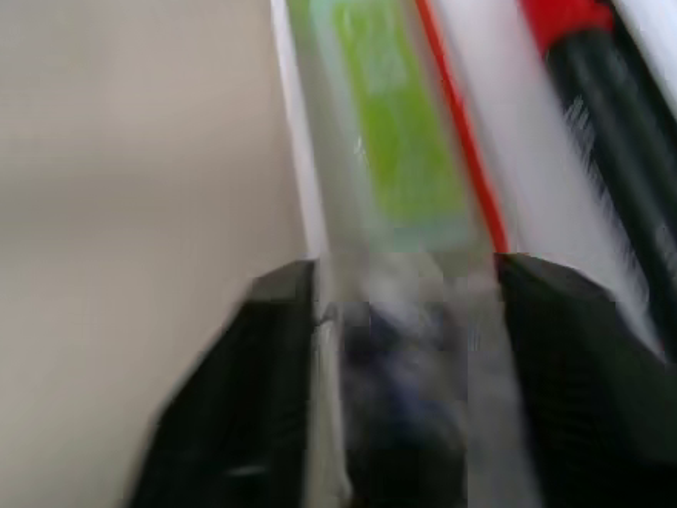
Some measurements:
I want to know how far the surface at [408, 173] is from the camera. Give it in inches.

I'd say 5in.

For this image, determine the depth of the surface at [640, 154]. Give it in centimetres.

Close to 12cm.

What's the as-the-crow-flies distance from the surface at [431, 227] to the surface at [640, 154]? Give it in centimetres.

About 4cm apart.

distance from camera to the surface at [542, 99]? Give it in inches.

Roughly 6in from the viewpoint.

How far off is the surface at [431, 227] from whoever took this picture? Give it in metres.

Estimated at 0.12m.

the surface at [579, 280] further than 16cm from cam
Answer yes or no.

no

